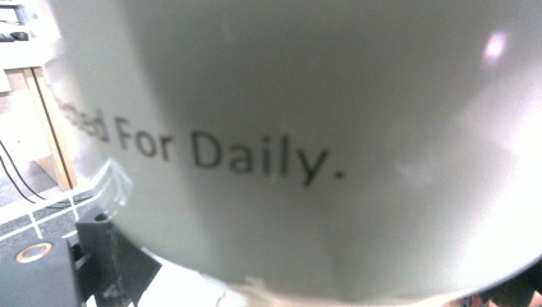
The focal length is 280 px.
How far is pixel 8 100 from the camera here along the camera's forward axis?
1.218 meters

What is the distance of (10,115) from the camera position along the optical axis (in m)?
1.246

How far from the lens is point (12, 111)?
124.3cm

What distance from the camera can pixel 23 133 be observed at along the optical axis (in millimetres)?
1305

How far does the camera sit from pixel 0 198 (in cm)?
135.3

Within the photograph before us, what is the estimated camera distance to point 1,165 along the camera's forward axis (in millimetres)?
1298

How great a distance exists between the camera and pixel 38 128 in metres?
1.337
